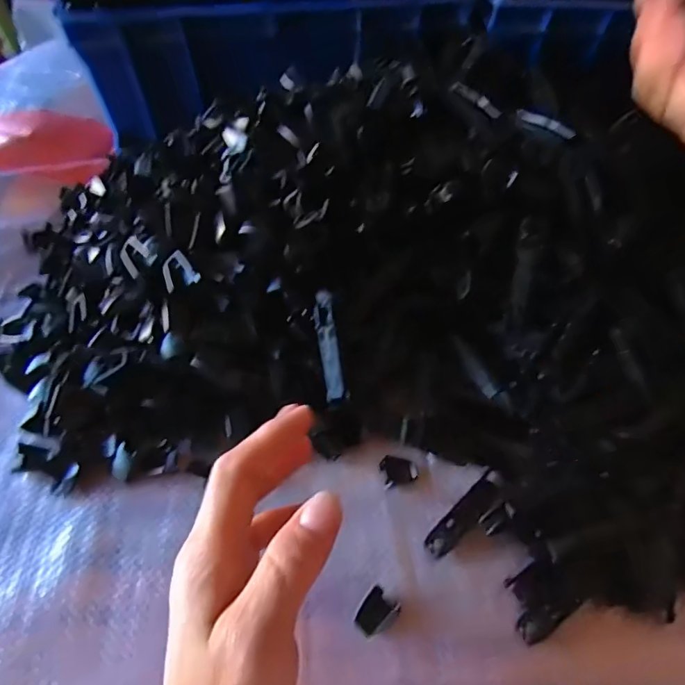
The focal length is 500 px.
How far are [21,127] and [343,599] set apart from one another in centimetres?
50.4

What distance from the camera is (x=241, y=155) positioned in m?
0.327

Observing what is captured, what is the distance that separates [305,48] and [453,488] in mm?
362

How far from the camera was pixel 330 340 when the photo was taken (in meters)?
0.312

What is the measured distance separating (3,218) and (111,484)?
273 mm

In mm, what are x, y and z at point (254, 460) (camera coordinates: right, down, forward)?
(-36, 48, 205)

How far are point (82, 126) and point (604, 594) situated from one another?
1.856 ft

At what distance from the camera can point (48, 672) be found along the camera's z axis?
260mm

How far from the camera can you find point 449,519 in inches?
12.19

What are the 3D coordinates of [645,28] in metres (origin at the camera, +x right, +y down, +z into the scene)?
(0.140, -0.145, 0.232)

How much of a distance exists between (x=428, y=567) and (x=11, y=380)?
306 mm

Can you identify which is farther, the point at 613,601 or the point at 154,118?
the point at 154,118

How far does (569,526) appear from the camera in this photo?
0.296 m

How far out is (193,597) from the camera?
0.565ft

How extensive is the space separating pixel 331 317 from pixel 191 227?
0.108 metres

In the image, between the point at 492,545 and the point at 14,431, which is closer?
the point at 492,545

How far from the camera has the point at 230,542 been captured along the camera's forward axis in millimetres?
187

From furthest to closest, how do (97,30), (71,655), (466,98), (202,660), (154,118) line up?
(154,118), (97,30), (466,98), (71,655), (202,660)

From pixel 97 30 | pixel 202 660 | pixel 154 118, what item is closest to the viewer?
pixel 202 660

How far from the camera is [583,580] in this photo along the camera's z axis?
0.937 ft

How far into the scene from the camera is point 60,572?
28.7 centimetres

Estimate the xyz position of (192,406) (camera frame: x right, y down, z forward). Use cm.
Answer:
(-9.7, 4.1, 32.6)
